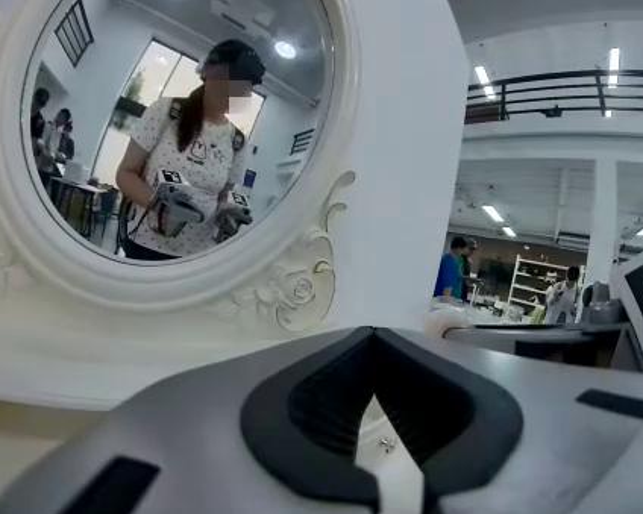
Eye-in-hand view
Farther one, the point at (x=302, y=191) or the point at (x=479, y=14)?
The point at (x=479, y=14).
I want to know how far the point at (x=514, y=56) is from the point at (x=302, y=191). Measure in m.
5.00 m.
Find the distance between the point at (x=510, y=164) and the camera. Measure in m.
2.09 m.
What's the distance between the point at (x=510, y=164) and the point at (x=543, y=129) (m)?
0.63 m.
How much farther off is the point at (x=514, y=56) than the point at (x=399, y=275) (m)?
1.48 m.
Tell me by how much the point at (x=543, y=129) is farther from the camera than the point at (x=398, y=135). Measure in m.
1.04 m.
